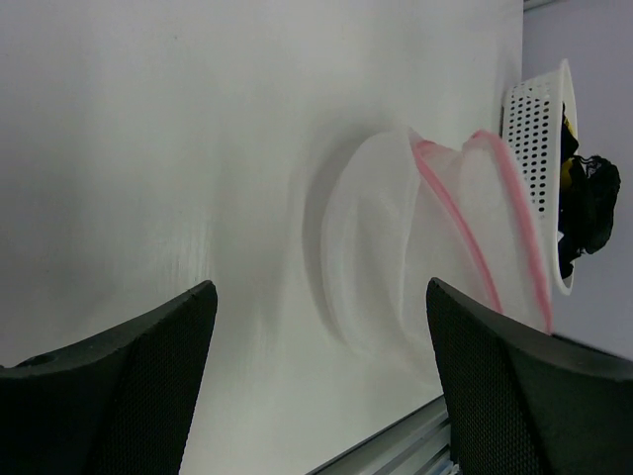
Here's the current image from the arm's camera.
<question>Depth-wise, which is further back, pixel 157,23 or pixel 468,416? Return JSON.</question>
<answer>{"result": "pixel 157,23"}</answer>
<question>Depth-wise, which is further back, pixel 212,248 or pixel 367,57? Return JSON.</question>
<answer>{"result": "pixel 367,57"}</answer>
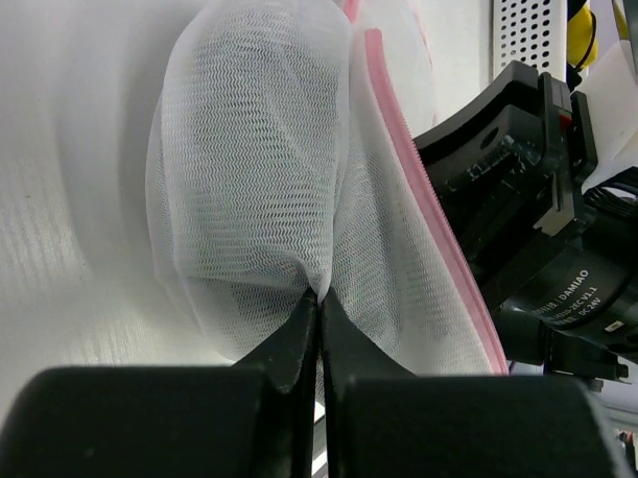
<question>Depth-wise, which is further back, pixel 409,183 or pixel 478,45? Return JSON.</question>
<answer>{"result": "pixel 478,45"}</answer>
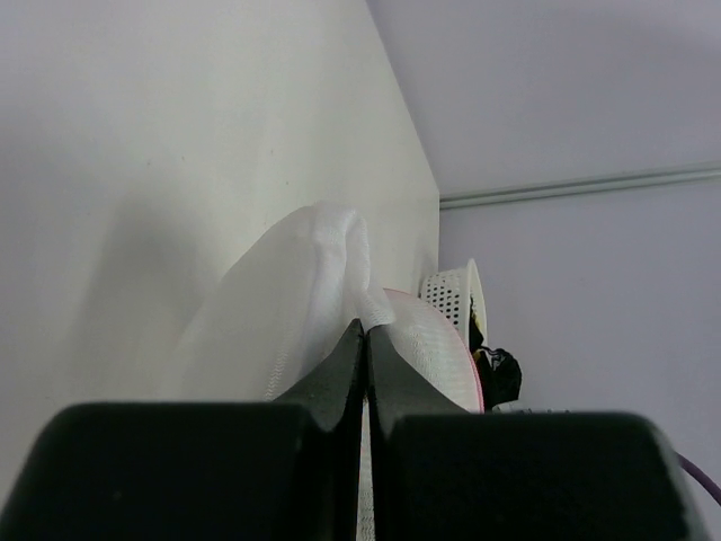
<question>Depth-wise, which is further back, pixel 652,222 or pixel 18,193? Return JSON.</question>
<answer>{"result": "pixel 652,222"}</answer>
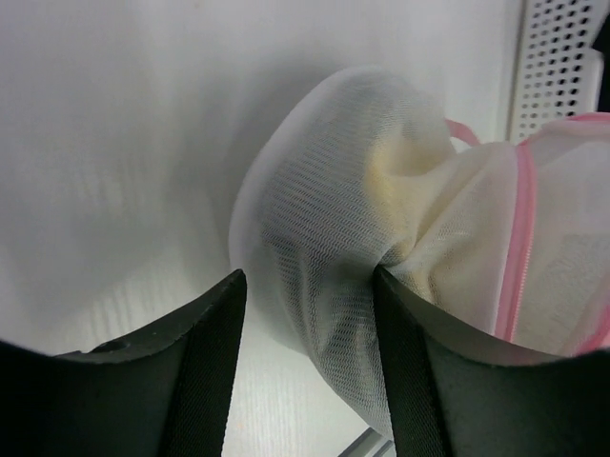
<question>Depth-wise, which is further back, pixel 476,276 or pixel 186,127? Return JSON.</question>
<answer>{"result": "pixel 186,127"}</answer>
